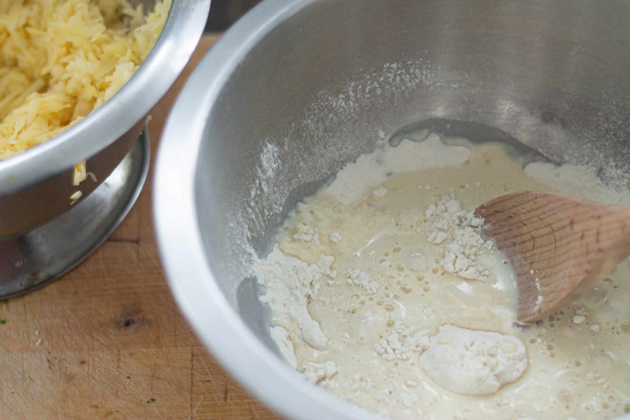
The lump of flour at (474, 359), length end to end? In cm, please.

5.0 cm

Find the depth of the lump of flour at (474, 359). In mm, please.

402 mm

